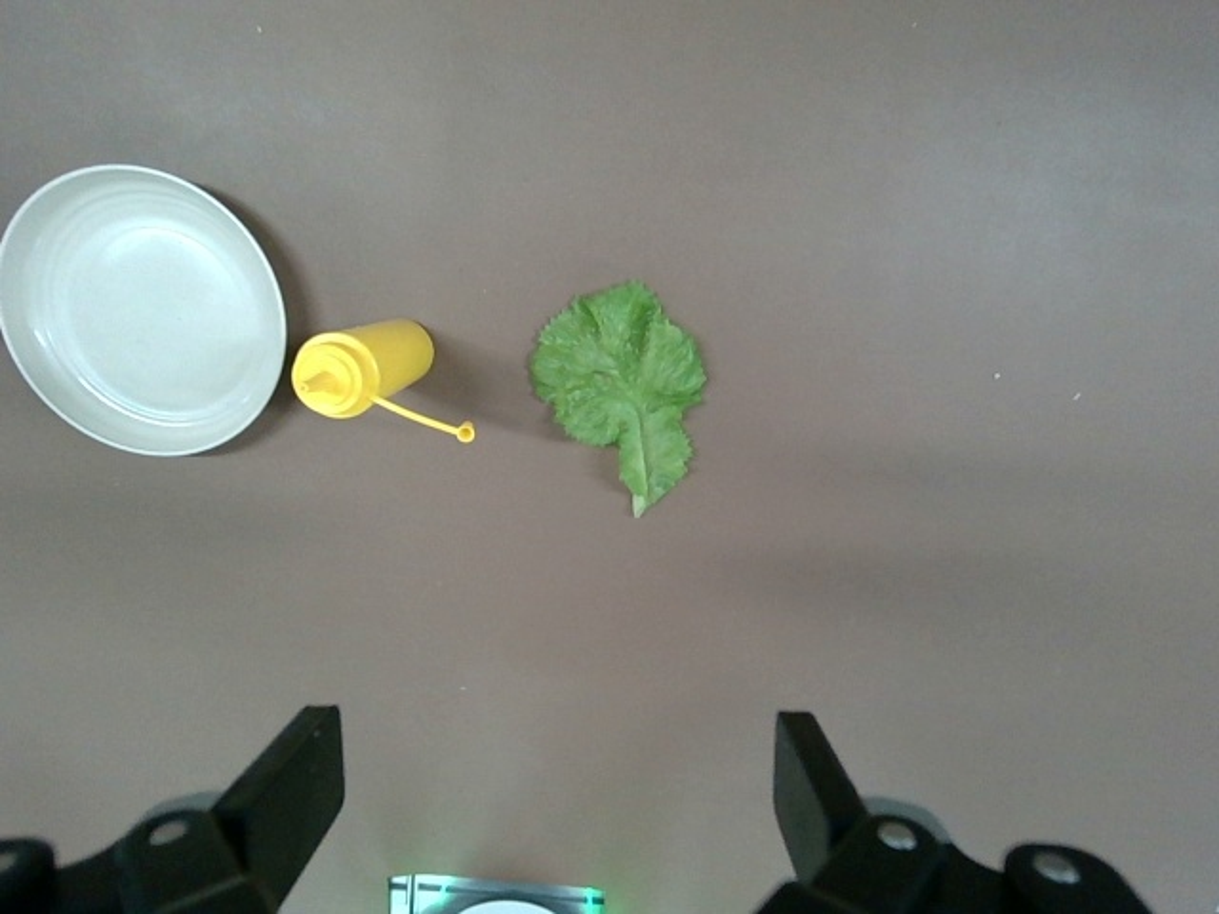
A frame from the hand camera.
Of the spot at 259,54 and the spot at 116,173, the spot at 259,54 is lower.
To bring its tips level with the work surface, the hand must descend 15.6 in.
